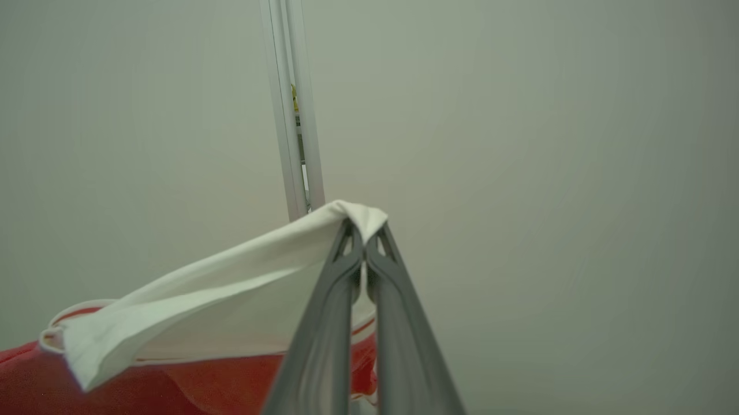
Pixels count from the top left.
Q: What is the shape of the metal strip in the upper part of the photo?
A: It is long, straight and narrow.
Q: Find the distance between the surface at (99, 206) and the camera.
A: 59.1 centimetres
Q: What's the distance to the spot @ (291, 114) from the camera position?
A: 57.1 centimetres
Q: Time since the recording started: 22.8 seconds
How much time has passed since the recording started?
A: 22.8 seconds
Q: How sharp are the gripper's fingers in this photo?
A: The gripper's fingers look soft and somewhat blurry.
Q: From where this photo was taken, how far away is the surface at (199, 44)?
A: 56.4 centimetres
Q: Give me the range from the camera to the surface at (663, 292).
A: 51.2 centimetres
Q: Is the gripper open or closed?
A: The gripper is closed, with its tips pinching white material.
